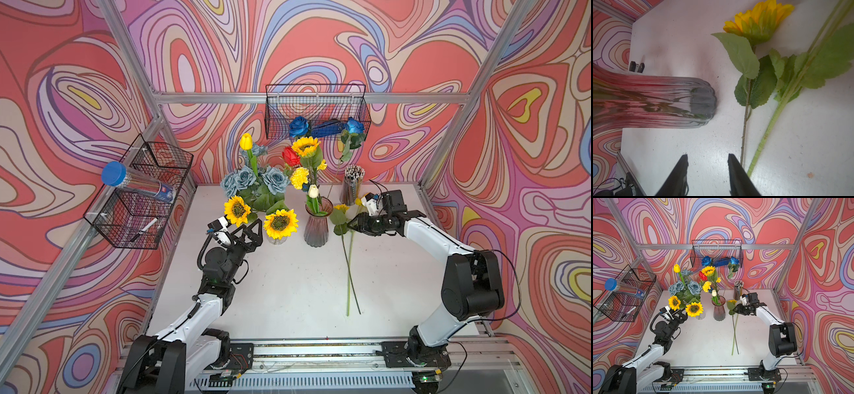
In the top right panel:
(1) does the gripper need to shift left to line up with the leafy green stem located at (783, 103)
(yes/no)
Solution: No
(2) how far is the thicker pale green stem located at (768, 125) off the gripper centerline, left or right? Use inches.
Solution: Right by 3.8 in
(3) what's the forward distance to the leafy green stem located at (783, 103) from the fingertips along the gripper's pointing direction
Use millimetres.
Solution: ~80 mm
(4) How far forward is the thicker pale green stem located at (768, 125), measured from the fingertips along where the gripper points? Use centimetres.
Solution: ~7.9 cm
